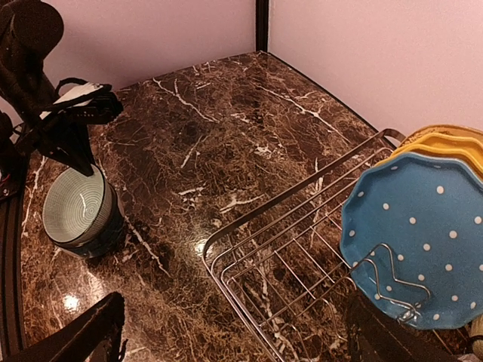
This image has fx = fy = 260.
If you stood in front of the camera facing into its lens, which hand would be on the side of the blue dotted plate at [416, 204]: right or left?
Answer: left
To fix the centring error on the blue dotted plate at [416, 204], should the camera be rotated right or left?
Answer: right
